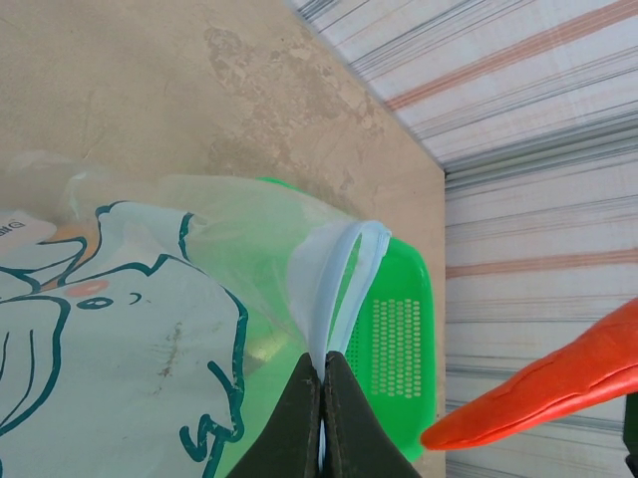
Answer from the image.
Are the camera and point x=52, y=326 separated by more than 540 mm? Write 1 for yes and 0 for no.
0
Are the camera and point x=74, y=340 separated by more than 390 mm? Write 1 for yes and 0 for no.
0
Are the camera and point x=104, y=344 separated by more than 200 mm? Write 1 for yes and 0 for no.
1
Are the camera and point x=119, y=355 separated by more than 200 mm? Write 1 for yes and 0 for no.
1
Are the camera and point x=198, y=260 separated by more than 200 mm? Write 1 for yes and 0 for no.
1
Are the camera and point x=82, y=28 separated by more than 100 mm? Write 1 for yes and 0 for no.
1
